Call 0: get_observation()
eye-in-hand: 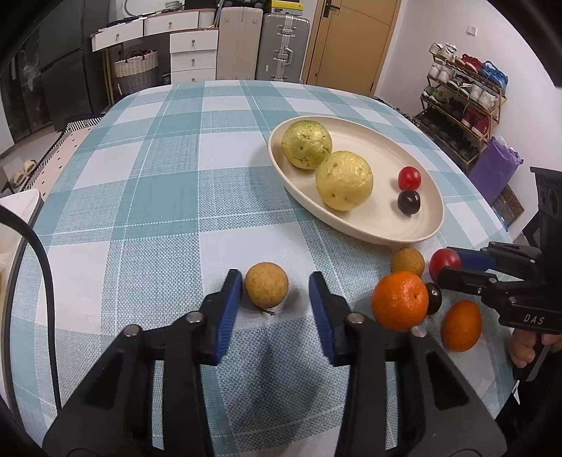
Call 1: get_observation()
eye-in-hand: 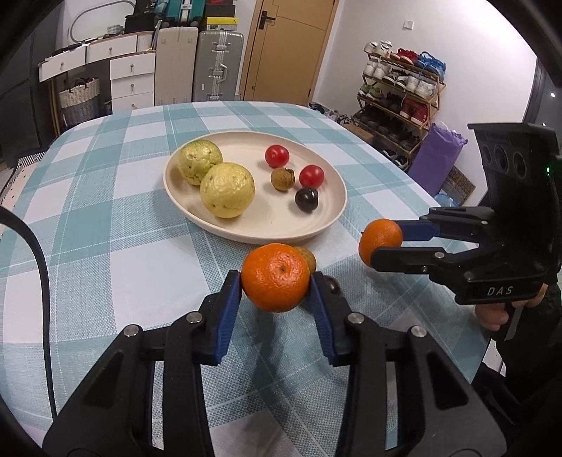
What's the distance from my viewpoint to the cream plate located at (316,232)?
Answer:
197 millimetres
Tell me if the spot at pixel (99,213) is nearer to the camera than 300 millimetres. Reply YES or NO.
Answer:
YES
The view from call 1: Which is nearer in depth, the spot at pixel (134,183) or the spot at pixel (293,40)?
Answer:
The spot at pixel (134,183)
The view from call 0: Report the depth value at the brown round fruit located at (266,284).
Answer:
123 millimetres
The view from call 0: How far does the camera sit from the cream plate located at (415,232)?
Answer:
193 millimetres
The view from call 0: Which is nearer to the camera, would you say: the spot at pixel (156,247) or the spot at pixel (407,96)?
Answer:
The spot at pixel (156,247)
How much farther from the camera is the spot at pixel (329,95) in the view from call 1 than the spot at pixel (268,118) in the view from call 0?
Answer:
2004 millimetres
